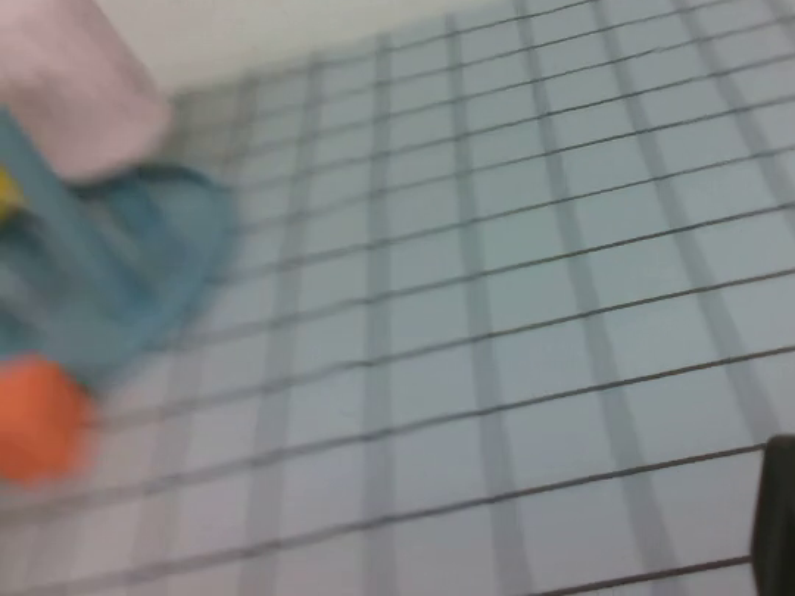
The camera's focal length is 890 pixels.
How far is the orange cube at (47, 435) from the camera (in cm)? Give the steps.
Physical size ≈ 5.1 cm
Opposite edges: (47, 361), (47, 480)
Size in the image = 480 - 361 = 119 px
Depth = focal length · physical size / size in the image = 890 · 5.1 / 119 = 38.1 cm
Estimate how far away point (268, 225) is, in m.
0.465
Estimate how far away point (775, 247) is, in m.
0.363
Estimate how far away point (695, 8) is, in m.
0.517
